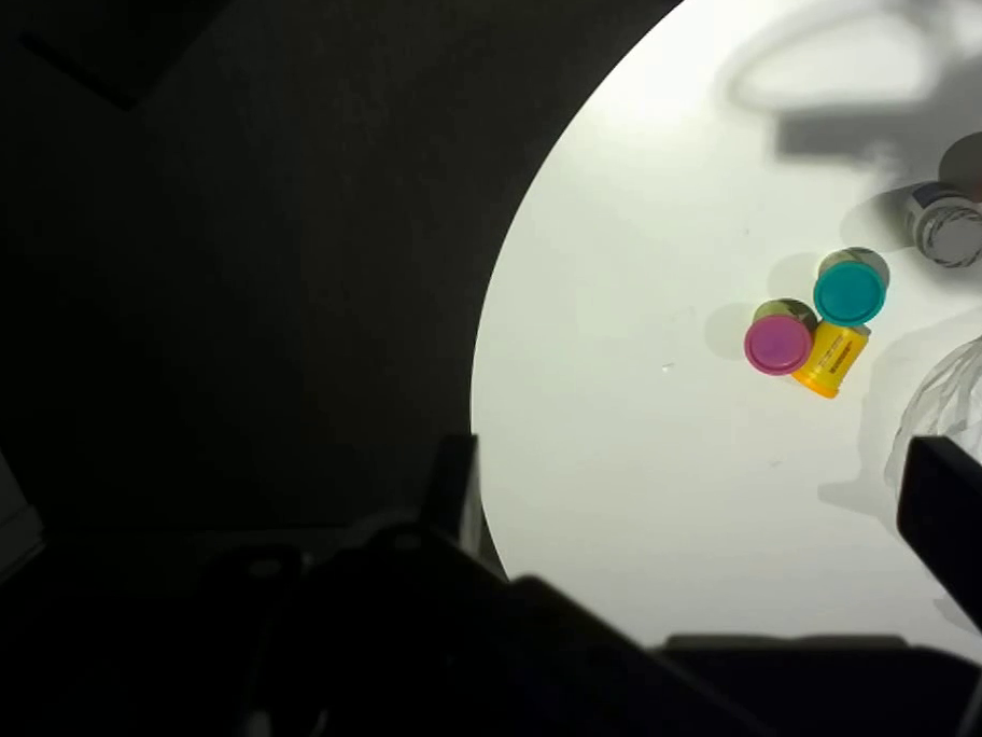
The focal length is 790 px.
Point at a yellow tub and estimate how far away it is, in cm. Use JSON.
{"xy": [835, 351], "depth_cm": 62.8}
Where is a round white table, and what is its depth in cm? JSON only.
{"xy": [649, 501], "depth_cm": 77.8}
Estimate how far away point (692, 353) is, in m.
0.704
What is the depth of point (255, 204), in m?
1.670
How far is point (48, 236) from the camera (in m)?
1.837
